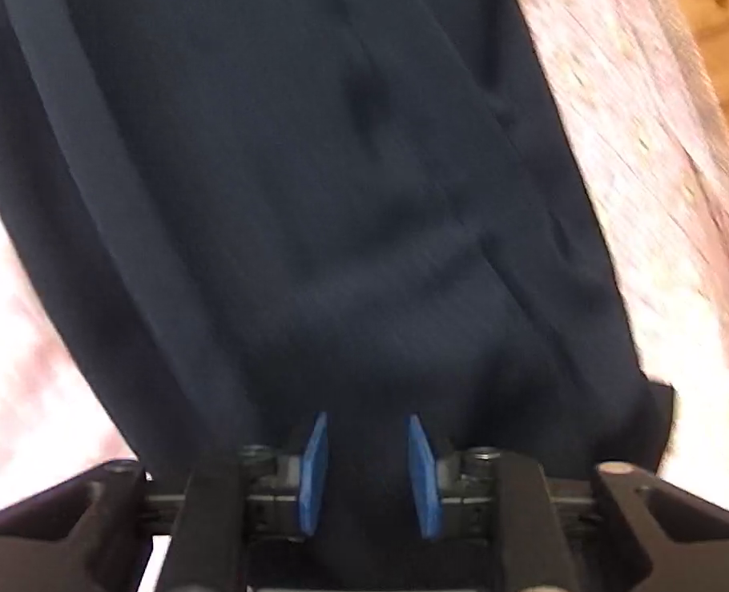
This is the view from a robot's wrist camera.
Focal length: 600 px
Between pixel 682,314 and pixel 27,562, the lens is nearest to pixel 27,562.
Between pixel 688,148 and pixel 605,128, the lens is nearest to pixel 605,128.
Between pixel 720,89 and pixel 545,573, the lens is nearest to pixel 545,573.
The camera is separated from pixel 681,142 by 574 millimetres.
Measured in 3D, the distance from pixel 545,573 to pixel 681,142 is 635 millimetres.
